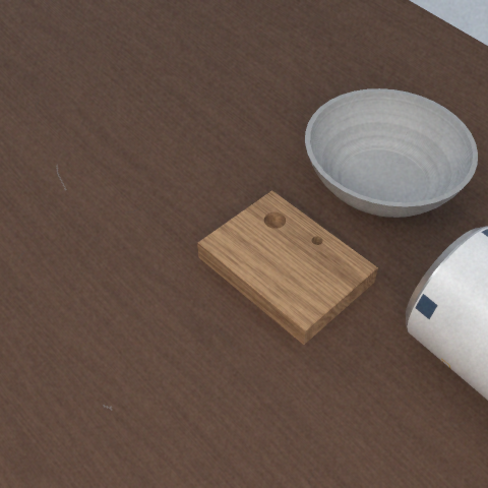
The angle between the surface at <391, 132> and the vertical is 44 degrees.
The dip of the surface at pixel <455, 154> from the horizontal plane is 61 degrees.
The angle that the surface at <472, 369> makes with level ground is 89 degrees.
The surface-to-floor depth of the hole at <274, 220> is 8 millimetres.
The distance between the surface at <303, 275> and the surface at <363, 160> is 107 millimetres.
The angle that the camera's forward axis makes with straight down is 40 degrees.
